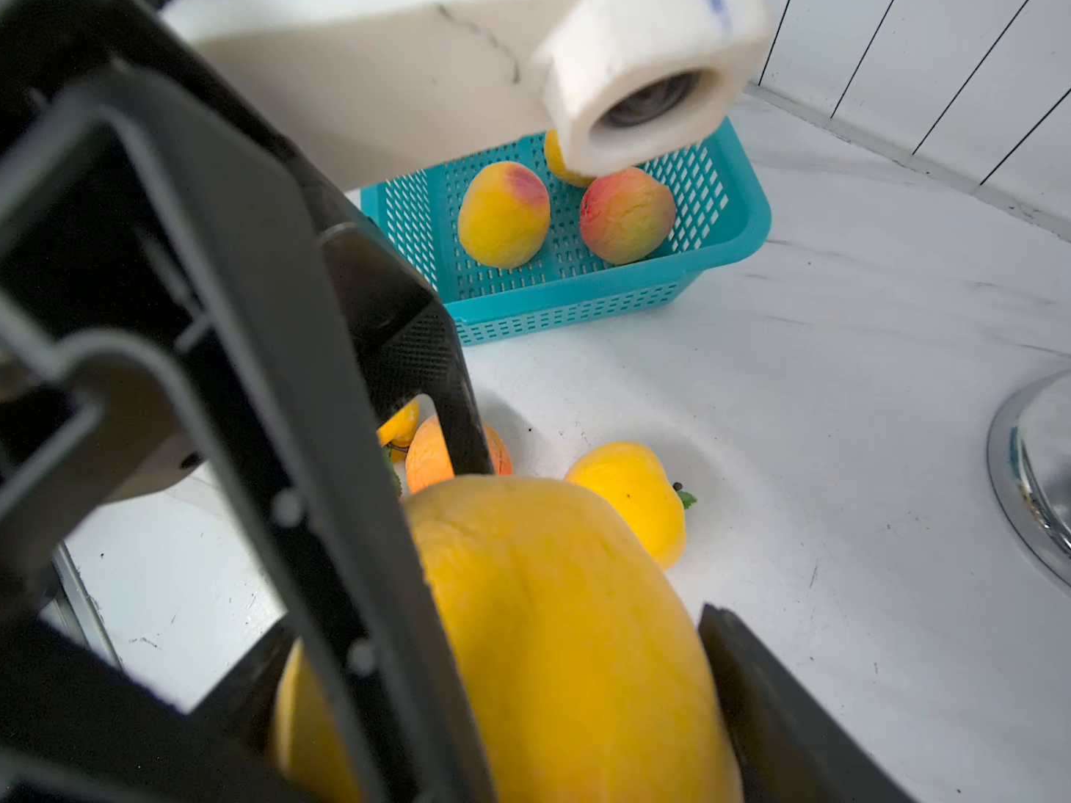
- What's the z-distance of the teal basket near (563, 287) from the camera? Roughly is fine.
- 31 centimeters
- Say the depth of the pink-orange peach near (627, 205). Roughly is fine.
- 37 centimeters
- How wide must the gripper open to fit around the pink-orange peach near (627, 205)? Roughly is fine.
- 7 centimeters
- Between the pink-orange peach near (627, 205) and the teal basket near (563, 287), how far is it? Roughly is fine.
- 10 centimeters
